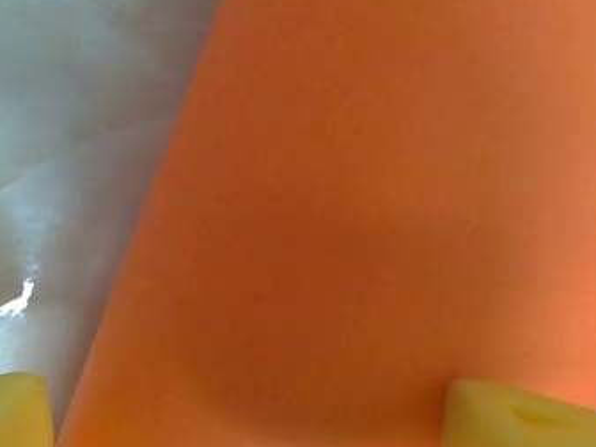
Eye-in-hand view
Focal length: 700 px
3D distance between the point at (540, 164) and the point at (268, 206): 0.038 m
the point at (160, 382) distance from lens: 0.101 m
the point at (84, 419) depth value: 0.105 m
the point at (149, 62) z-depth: 0.098 m
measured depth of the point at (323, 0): 0.086 m
